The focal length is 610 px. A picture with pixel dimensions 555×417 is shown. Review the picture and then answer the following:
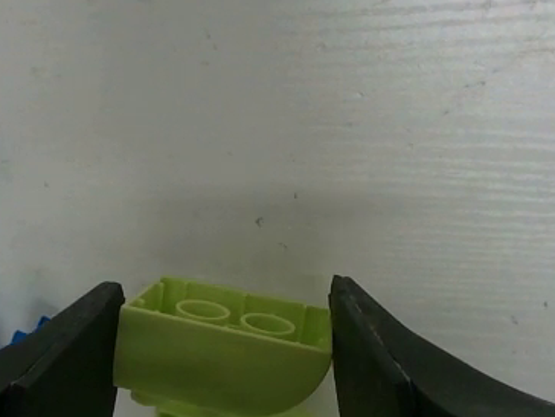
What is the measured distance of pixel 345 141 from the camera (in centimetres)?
16.5

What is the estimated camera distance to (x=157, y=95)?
17.2cm

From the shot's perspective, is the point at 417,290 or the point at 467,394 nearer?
the point at 467,394

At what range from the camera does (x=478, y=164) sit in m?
0.160

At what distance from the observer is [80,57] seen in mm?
174

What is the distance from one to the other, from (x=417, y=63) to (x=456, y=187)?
0.034m

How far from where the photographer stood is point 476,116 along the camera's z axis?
0.158m

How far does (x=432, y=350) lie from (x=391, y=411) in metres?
0.016

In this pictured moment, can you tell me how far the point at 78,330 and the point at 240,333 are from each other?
43mm

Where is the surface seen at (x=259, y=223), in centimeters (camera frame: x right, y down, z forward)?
(-0.5, 0.4, 17.2)

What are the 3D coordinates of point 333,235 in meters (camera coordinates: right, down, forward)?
(0.015, 0.008, 0.169)

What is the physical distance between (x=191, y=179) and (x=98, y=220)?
0.032 metres

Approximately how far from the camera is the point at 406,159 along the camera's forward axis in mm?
163

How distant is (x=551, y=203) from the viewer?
0.158 meters

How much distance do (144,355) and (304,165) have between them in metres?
0.066

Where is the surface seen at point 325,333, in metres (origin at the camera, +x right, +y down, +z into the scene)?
(0.012, 0.031, 0.152)

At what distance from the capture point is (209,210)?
0.570 ft

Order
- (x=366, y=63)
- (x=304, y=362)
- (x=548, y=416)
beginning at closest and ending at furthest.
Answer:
1. (x=548, y=416)
2. (x=304, y=362)
3. (x=366, y=63)

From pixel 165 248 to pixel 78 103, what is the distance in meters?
0.050

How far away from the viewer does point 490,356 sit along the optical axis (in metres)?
0.166

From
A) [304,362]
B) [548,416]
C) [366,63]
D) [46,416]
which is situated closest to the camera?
[548,416]

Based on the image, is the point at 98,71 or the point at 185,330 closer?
the point at 185,330

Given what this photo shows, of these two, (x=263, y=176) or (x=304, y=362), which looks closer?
(x=304, y=362)
